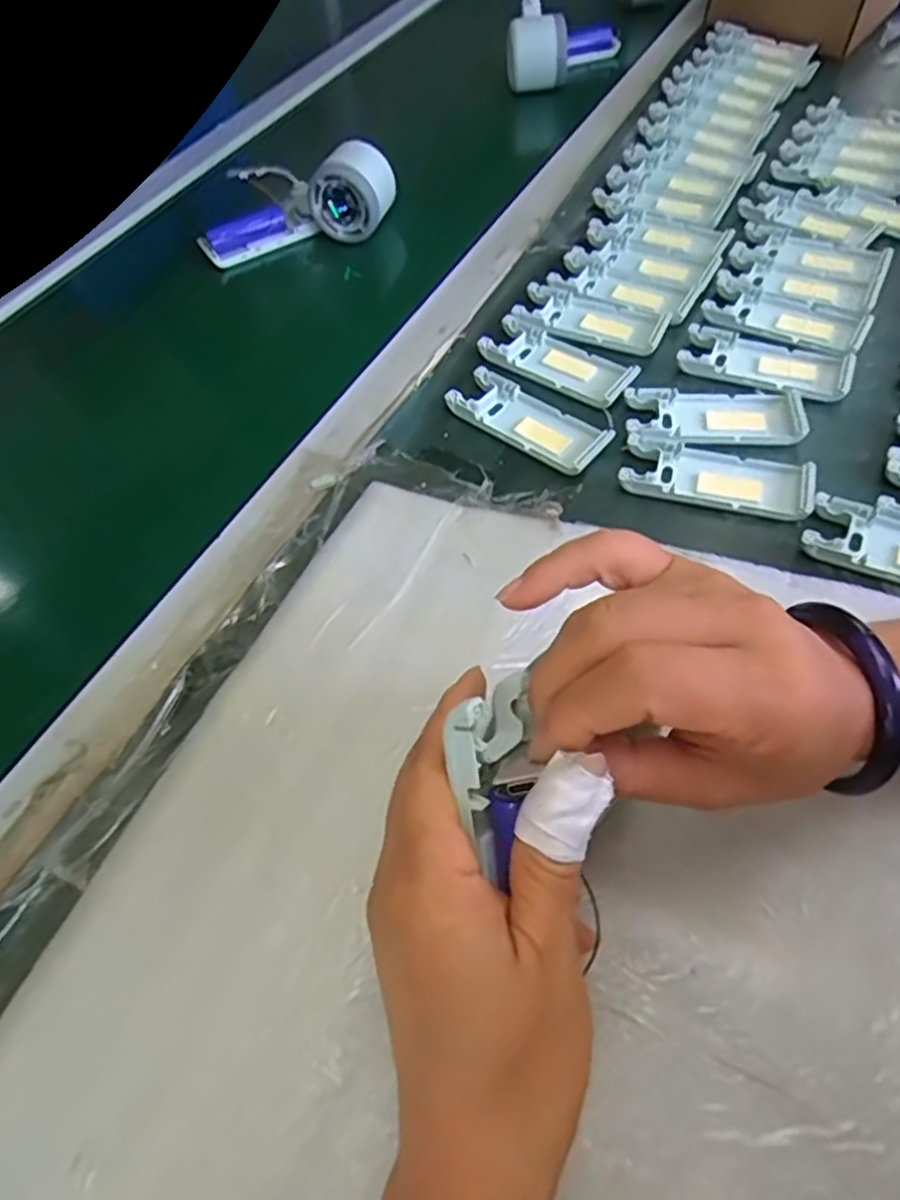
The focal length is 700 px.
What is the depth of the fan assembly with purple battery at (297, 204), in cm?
57.6
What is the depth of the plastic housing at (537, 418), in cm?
44.2
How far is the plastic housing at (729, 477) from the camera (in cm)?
41.0
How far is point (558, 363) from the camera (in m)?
0.467
